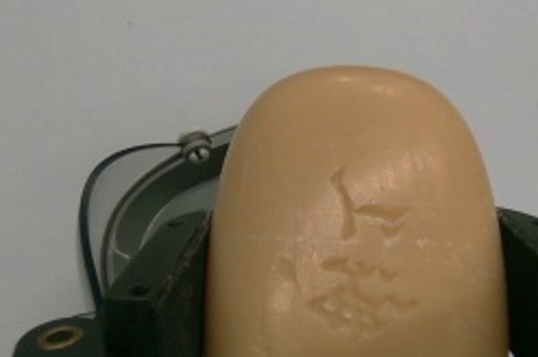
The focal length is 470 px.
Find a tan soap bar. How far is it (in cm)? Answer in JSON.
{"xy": [356, 347], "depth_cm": 7.2}
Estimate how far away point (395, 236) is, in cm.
7.7
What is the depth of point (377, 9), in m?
0.26
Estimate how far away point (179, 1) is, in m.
0.25
